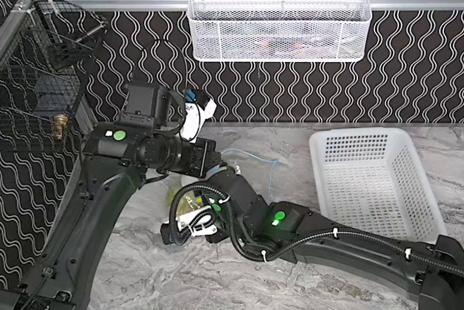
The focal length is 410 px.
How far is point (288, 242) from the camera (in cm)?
57.2
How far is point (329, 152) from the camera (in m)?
1.102
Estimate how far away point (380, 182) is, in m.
1.096
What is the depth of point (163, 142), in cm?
63.8
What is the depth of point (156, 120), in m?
0.616
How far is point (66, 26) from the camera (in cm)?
101.5
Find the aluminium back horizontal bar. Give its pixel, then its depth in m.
(41, 0), 0.927 m
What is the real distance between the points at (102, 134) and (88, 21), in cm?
61.5
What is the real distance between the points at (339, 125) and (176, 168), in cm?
72.1
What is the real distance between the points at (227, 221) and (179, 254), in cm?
39.9
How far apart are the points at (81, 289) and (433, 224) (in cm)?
73.1
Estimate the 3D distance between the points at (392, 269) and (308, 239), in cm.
11.3
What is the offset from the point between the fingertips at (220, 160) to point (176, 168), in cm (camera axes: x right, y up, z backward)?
-6.0, -1.6, 11.2
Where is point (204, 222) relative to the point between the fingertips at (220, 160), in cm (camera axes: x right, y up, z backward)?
-1.8, -10.6, 8.7
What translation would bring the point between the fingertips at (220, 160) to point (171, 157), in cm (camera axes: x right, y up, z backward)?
-6.2, 0.3, 13.5
